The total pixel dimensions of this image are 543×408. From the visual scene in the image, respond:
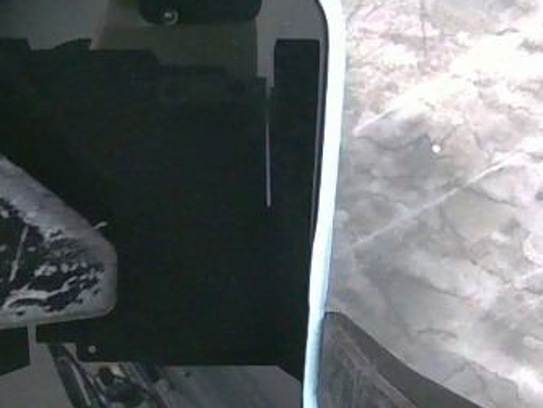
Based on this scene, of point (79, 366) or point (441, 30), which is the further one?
point (441, 30)

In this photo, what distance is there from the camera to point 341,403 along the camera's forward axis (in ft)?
0.403

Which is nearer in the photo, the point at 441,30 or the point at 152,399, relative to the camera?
the point at 152,399

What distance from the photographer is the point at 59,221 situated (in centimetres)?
10.9

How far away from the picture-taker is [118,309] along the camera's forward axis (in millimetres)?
133

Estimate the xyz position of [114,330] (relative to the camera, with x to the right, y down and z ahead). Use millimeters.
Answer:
(-31, 25, 135)

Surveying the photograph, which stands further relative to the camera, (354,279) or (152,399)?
(354,279)

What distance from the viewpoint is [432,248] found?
0.677 ft

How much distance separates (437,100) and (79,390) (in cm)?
12.7

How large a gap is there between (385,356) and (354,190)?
0.329 ft

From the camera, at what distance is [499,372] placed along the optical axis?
0.658 feet

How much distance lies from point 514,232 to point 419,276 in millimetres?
27

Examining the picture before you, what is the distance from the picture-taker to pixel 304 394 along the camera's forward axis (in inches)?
5.72

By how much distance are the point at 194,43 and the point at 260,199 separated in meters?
0.030

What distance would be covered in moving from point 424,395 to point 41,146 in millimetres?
75

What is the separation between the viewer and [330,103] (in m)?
0.127

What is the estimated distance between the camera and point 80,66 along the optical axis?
119 mm

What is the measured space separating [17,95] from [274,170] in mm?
47

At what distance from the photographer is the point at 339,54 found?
12.4 centimetres

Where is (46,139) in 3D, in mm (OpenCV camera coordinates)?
(-40, -11, 122)

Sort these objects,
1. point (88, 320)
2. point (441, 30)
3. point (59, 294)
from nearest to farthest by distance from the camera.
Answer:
1. point (59, 294)
2. point (88, 320)
3. point (441, 30)

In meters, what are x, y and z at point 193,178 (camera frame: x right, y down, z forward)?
(-0.014, -0.005, 0.128)

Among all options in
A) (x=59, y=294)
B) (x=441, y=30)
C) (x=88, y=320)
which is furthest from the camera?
(x=441, y=30)
